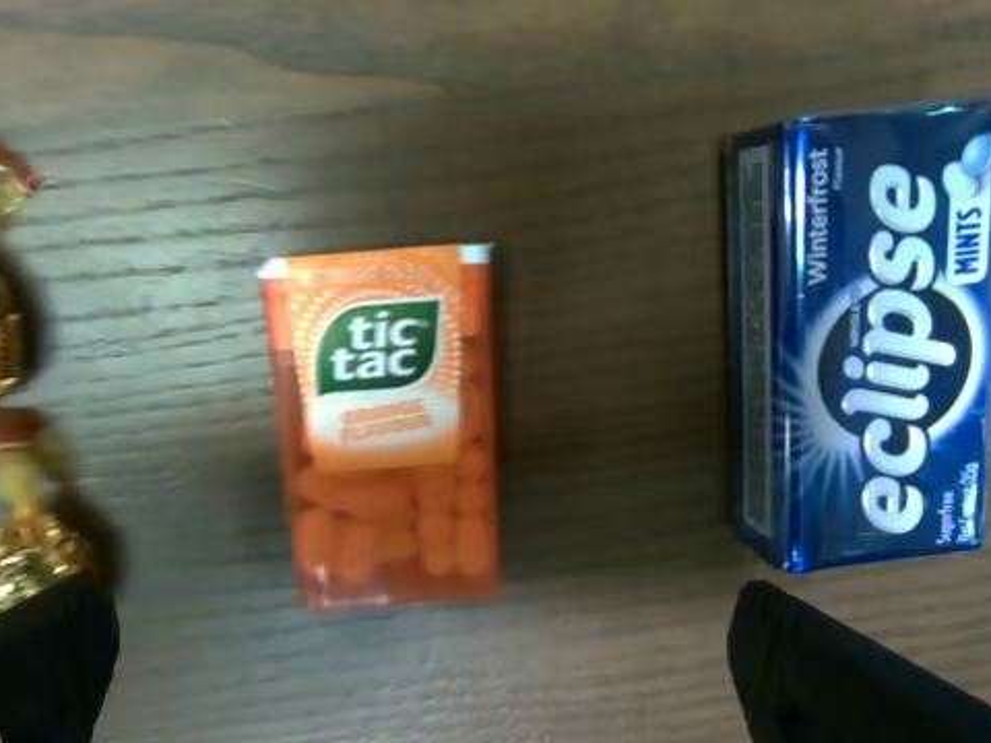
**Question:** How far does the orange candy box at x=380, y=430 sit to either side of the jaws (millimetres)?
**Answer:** 7 millimetres left

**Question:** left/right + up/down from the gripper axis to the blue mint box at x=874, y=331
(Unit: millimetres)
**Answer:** 74 millimetres right and 32 millimetres up

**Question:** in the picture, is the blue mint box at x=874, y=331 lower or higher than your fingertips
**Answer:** Higher

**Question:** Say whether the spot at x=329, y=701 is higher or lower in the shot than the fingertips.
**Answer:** Lower

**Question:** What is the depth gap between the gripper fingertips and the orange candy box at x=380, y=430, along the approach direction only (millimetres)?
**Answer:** Roughly 27 millimetres

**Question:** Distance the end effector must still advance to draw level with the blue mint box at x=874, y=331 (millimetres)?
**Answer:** Roughly 36 millimetres

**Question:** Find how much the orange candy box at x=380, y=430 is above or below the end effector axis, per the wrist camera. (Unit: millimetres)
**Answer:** 16 millimetres up

